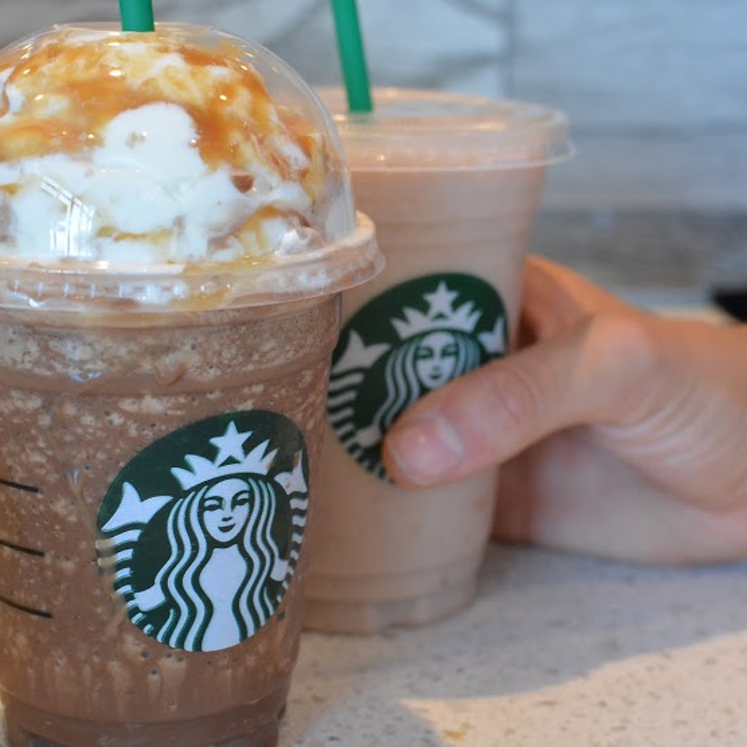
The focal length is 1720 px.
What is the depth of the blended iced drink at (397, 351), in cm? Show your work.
Edge pixels: (445, 94), (424, 625)
Real size ≈ 13.3 cm
Apparent size = sqrt((445 - 424)^2 + (625 - 94)^2) = 531 px
Distance from the camera = focal length * real size / apparent size = 1720 * 13.3 / 531 = 43.1 cm
